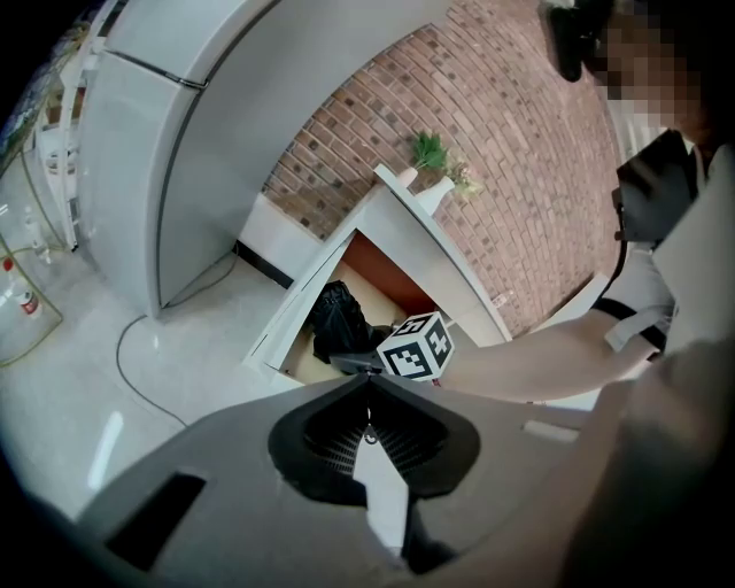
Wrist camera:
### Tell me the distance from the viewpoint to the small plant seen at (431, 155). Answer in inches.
21.0 inches.

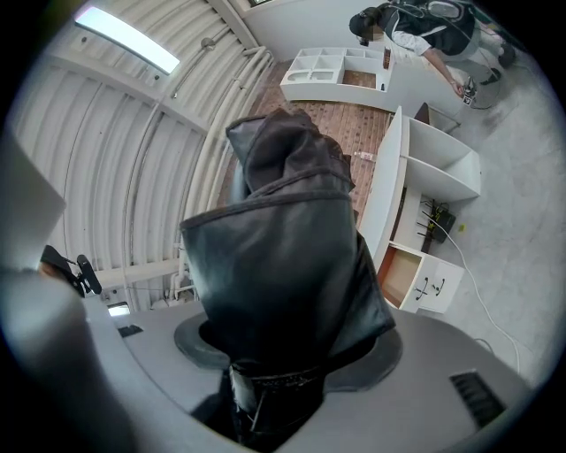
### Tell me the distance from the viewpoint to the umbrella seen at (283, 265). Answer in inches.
2.5 inches.

